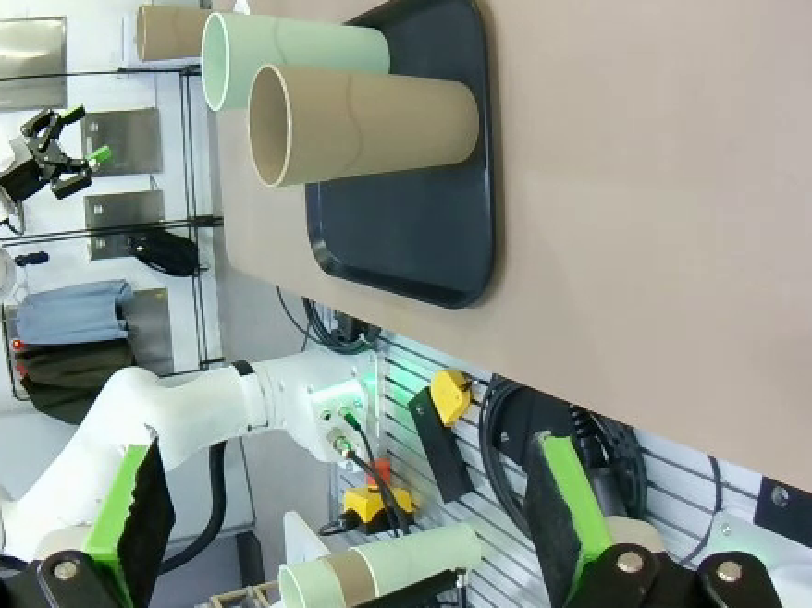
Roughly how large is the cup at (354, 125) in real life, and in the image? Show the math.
Real span ≈ 17.2 cm
Edge pixels: (250, 125), (479, 125)
Span in pixels = 479 - 250 = 229 px
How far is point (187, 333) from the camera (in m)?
4.411
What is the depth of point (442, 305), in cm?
54.1
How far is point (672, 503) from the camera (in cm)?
51.8
